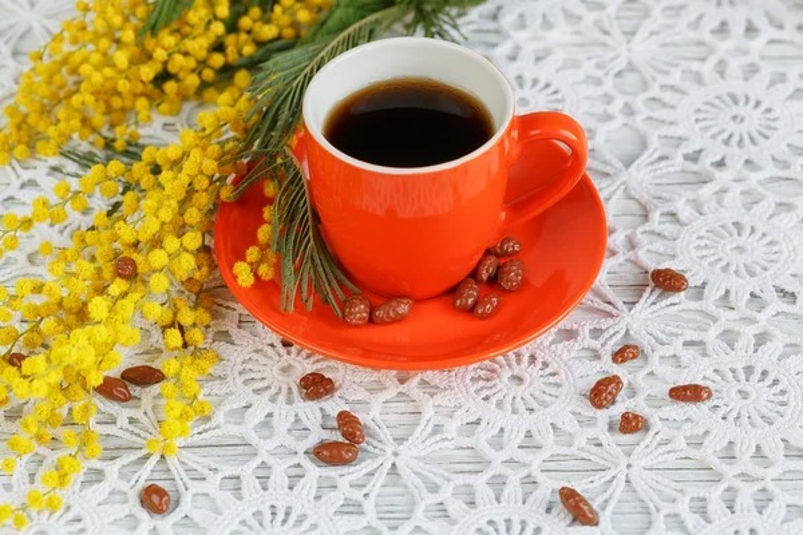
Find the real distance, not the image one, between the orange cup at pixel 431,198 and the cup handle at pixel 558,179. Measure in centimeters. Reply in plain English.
As the crow flies, the orange cup at pixel 431,198 to the cup handle at pixel 558,179 is 6.6 cm.

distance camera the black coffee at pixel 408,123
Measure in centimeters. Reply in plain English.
In this image, the depth of the black coffee at pixel 408,123 is roughly 57.6 cm.

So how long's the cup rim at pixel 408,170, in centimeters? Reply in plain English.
The overall length of the cup rim at pixel 408,170 works out to 8.1 cm.

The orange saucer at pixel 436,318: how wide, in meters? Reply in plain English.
The true width of the orange saucer at pixel 436,318 is 0.136 m.

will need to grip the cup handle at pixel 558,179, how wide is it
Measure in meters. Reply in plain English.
The breadth of the cup handle at pixel 558,179 is about 0.029 m.

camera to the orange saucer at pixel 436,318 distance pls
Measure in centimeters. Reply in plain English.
Relative to the camera, the orange saucer at pixel 436,318 sits at a depth of 56.8 cm.

